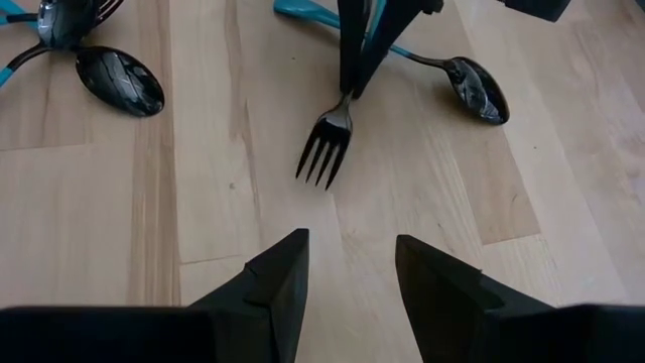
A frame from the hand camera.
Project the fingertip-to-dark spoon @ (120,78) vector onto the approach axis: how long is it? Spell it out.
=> four inches
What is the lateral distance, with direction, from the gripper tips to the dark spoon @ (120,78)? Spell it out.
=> left five inches
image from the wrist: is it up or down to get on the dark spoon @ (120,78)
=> up
